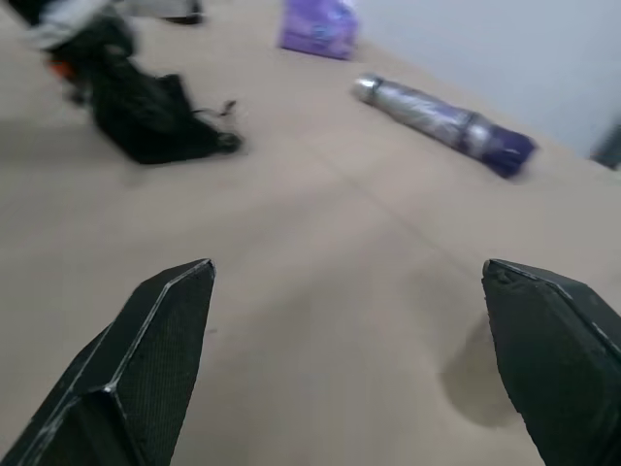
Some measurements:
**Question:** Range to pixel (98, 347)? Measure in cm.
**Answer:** 6.2 cm

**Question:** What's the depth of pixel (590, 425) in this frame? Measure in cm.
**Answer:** 6.1 cm

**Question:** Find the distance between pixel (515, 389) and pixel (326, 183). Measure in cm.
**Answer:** 28.3 cm

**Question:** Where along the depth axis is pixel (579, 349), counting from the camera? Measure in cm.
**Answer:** 6.4 cm

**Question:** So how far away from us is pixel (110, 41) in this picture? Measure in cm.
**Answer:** 27.2 cm

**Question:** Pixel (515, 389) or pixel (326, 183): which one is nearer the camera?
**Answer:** pixel (515, 389)

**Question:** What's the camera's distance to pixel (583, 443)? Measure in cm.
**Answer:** 6.2 cm

